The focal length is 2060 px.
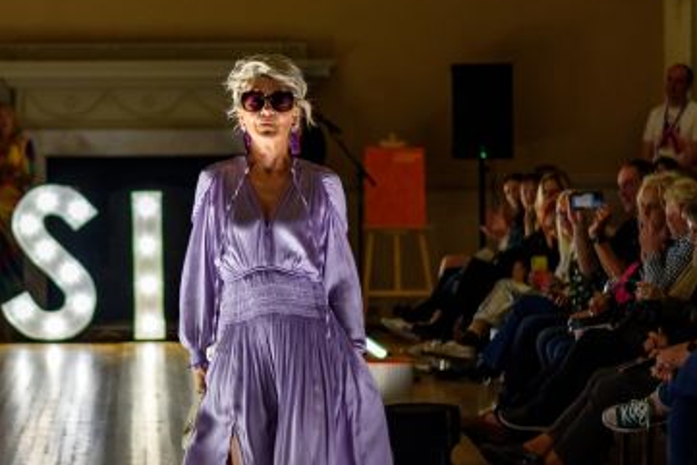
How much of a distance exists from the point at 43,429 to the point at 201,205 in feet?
13.8

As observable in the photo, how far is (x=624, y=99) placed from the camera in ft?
46.2

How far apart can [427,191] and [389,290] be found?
0.72 m

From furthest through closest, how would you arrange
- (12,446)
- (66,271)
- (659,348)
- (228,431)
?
(66,271), (12,446), (659,348), (228,431)

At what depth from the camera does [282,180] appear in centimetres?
511

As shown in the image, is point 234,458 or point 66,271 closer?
point 234,458

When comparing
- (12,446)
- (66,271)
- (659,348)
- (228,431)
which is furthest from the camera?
(66,271)

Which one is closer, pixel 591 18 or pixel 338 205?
pixel 338 205

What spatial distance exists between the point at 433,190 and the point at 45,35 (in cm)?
283

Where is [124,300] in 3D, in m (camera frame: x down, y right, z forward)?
(0.46, -1.51, 13.87)

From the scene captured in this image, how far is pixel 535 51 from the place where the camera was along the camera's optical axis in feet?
46.2

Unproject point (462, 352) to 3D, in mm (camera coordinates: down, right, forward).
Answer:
(638, 605, 11046)

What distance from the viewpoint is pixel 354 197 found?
1406cm

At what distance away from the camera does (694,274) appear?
295 inches

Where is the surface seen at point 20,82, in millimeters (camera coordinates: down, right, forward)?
(-987, -2148, 13389)

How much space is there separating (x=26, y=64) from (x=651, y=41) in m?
4.21

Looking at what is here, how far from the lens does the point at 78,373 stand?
37.1 ft

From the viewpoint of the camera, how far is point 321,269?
16.7 feet

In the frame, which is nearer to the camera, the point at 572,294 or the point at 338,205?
the point at 338,205

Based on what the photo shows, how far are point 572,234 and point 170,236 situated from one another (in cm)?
489

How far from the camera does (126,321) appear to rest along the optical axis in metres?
13.8

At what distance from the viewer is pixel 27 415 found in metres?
9.55

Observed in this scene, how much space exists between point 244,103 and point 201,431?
2.65ft
